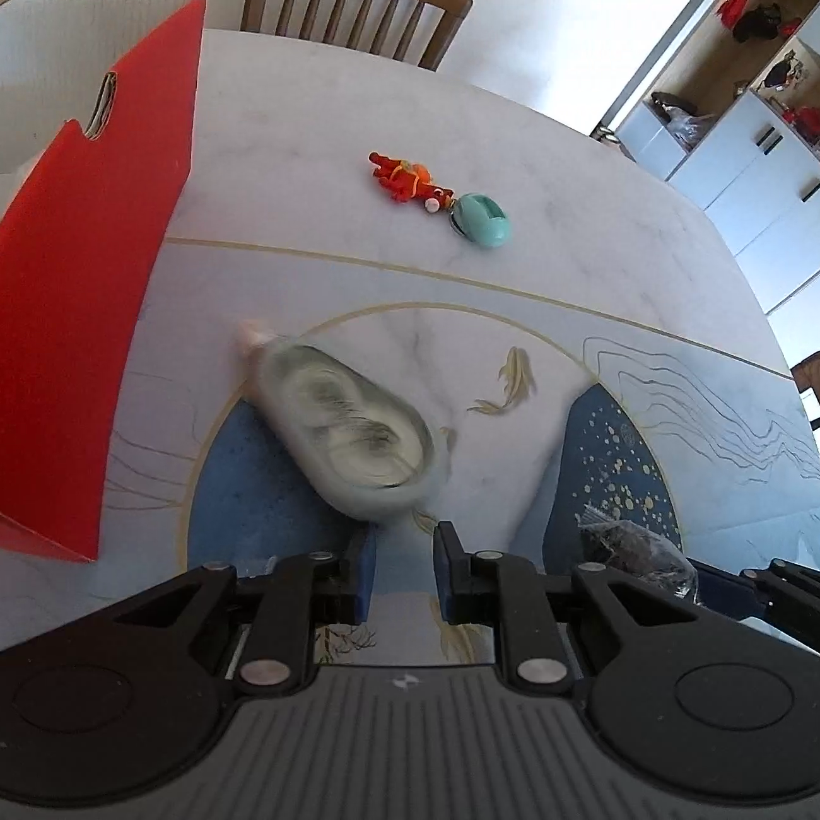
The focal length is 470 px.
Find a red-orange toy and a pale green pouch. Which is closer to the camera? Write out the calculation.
Red-orange toy: at (407, 180), depth: about 25.6 cm
Pale green pouch: at (347, 436), depth: about 16.0 cm
Depths: 16.0 < 25.6
Answer: pale green pouch
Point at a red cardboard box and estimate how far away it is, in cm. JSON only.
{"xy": [50, 303], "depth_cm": 8.8}
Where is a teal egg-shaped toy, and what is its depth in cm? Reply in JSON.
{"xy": [482, 221], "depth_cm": 25.2}
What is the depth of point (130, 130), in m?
0.112
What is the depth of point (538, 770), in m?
0.040
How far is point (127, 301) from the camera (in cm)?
15.7
